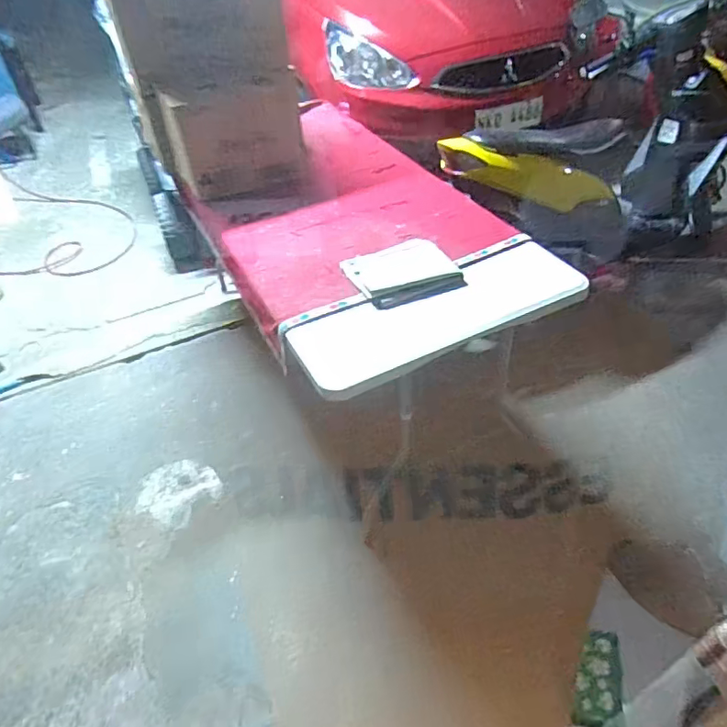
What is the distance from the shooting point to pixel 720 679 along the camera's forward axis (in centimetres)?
68.5

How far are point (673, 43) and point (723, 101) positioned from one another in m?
0.289

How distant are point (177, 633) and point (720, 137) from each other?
2.509 meters

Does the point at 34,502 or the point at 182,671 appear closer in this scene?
the point at 182,671

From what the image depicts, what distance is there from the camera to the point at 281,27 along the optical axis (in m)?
1.552

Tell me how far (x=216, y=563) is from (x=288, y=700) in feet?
1.324

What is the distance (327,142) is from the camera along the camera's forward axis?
74.34 inches

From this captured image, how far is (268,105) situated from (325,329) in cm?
86.7

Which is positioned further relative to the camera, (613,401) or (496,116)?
(496,116)

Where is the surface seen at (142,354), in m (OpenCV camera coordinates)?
(-0.925, -0.037, 2.258)

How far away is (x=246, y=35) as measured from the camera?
5.117ft

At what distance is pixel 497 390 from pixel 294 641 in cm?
90.6

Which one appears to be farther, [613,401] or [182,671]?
[613,401]

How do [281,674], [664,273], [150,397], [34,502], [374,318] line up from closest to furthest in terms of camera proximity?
[374,318] → [281,674] → [34,502] → [150,397] → [664,273]

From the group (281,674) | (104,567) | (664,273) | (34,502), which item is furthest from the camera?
(664,273)

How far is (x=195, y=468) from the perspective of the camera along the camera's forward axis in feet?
5.905

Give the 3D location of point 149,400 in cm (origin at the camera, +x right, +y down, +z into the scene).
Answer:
(-82.6, 14.3, 207.5)

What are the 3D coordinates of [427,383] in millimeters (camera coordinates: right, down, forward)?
(196, 61, 1654)

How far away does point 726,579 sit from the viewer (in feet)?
5.106

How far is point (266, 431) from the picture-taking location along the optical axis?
1854 millimetres

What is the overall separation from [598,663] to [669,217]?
5.936ft

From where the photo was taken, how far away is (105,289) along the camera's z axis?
8.699 feet

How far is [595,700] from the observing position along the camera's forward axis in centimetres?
153.6
